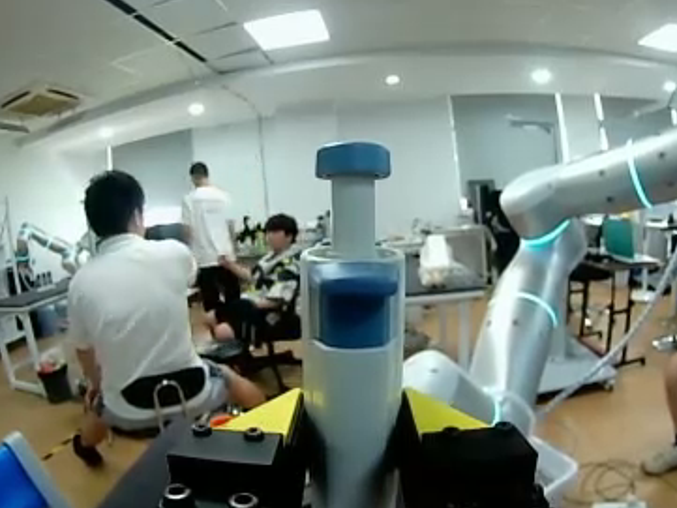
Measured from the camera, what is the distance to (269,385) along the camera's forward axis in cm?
257.2

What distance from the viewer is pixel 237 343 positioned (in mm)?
2244

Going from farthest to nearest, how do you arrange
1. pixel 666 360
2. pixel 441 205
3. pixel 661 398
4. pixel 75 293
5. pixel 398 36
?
pixel 441 205 → pixel 398 36 → pixel 666 360 → pixel 661 398 → pixel 75 293

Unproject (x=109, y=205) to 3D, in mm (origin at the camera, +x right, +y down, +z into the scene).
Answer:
(-778, -161, 1188)

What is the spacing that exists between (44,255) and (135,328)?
319.3cm

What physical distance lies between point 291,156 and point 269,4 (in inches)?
116.09

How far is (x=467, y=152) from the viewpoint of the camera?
5110 millimetres

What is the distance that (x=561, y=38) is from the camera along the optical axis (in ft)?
10.045

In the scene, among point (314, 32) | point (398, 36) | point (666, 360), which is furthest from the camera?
point (398, 36)

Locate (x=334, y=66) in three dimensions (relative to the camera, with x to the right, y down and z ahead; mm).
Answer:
(-45, -1849, 3631)

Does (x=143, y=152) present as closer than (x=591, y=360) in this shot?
No

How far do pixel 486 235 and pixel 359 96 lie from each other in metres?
2.387

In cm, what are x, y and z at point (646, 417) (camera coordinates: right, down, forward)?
(160.6, 87.6, 150.3)

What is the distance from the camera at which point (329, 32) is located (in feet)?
9.974

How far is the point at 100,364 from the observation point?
1184mm

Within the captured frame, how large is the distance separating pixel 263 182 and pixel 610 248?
4351mm

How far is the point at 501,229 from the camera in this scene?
429.2cm

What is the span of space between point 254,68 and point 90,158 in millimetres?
3655

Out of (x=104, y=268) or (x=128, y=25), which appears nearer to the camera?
(x=104, y=268)

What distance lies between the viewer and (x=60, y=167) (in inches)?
187.72

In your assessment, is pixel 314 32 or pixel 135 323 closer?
pixel 135 323

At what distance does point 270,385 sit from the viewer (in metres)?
2.569

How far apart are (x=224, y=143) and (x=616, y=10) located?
5026 millimetres
